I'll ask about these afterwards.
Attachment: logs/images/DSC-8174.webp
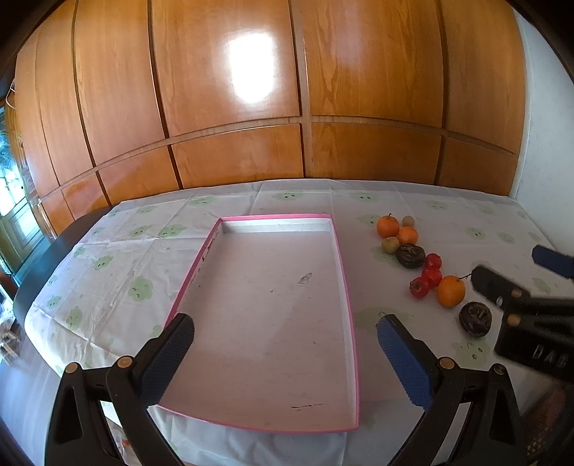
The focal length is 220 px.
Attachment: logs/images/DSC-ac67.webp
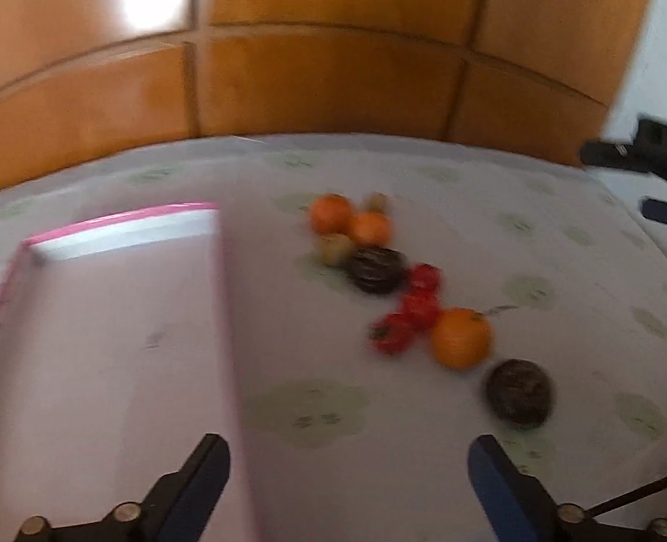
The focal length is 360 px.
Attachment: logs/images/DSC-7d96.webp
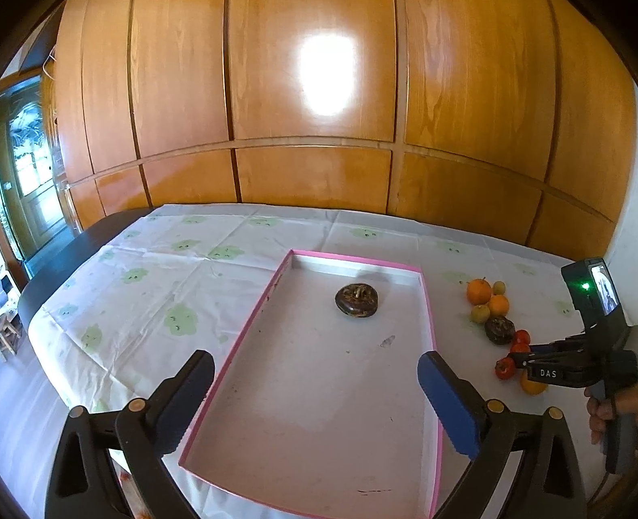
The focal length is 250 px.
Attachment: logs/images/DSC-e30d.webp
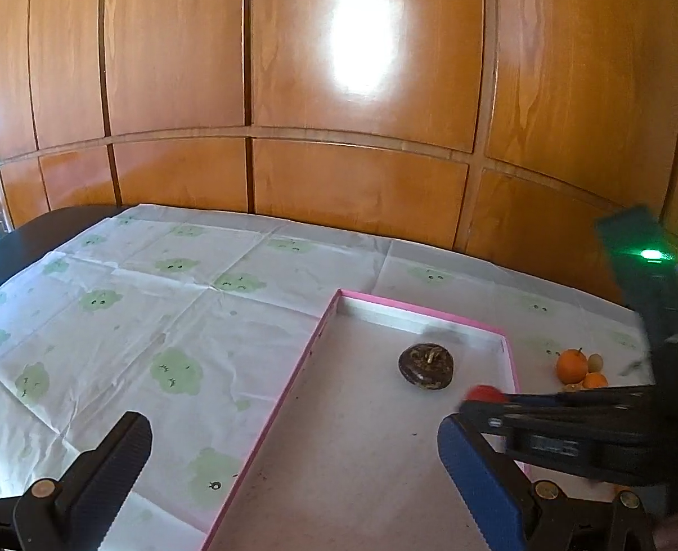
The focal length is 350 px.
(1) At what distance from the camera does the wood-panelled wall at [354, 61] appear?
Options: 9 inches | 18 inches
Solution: 18 inches
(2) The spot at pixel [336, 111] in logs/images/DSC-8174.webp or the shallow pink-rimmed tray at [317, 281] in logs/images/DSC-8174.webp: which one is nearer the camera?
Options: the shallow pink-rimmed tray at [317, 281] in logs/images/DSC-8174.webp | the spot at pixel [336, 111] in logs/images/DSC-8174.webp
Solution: the shallow pink-rimmed tray at [317, 281] in logs/images/DSC-8174.webp
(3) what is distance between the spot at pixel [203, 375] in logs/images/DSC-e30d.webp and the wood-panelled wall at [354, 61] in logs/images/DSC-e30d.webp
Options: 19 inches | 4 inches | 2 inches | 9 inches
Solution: 19 inches
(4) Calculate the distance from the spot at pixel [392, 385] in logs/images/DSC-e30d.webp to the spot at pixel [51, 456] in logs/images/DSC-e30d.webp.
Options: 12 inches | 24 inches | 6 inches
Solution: 12 inches
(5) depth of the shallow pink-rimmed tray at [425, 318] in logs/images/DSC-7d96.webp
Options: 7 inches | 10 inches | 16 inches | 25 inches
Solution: 10 inches
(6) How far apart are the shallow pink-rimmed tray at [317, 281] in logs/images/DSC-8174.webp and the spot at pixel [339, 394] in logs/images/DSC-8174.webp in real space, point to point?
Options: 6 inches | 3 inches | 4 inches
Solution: 6 inches
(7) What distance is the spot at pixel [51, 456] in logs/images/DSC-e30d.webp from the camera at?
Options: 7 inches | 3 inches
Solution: 7 inches
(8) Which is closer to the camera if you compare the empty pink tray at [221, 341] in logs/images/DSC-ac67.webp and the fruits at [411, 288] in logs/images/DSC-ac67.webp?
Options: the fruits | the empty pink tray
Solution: the empty pink tray
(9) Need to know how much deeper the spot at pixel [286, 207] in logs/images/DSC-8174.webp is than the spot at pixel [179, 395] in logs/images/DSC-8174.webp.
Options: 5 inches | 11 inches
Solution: 11 inches
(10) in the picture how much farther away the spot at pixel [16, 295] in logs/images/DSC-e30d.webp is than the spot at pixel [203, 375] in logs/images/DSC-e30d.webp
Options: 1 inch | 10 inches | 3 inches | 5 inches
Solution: 3 inches
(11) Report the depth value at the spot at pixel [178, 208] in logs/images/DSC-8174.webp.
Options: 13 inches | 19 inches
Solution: 19 inches
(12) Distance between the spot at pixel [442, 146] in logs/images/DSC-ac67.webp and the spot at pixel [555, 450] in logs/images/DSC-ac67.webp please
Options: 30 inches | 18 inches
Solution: 18 inches
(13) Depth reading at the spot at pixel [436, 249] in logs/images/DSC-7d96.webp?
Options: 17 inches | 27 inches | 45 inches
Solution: 17 inches
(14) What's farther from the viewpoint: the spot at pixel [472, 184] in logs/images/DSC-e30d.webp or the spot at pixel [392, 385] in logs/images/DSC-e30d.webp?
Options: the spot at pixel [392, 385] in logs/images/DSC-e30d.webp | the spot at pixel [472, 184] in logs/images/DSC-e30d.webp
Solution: the spot at pixel [472, 184] in logs/images/DSC-e30d.webp
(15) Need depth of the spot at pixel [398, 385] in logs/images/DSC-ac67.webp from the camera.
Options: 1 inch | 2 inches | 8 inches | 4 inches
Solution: 8 inches
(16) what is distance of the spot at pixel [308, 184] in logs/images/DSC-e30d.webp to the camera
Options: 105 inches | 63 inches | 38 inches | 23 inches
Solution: 23 inches
